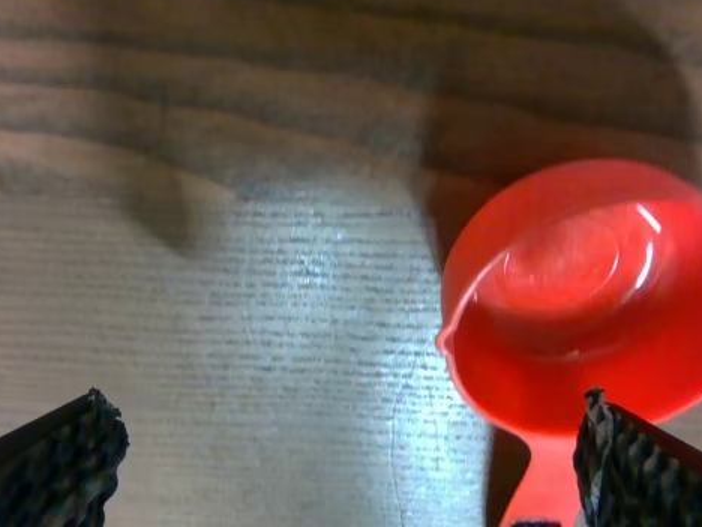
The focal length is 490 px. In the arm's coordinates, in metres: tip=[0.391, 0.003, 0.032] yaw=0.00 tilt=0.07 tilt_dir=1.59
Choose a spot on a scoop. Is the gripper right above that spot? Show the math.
Scoop: at (614, 274)
Spot straight below the gripper: (350, 324)
Gap right in the picture ≈ 0.066 m
Gap up in the picture ≈ 0.018 m
Picture right, in the arm's axes = (cos(yaw), sin(yaw)) = (cos(0.00), sin(0.00)) = (1.000, 0.000)
Picture up, in the arm's axes = (-sin(yaw), cos(yaw)) = (0.000, 1.000)
Move = gap right * picture right + gap up * picture up = 0.066 * (1.000, 0.000) + 0.018 * (0.000, 1.000) = (0.066, 0.018) m
New position = tip + move = (0.391, 0.003) + (0.066, 0.018) = (0.457, 0.021) m
Distance to move = sqrt(0.066^2 + 0.018^2) = 0.068 m
Lined up (within 0.02 m)? 0.068 >= 0.02, so no
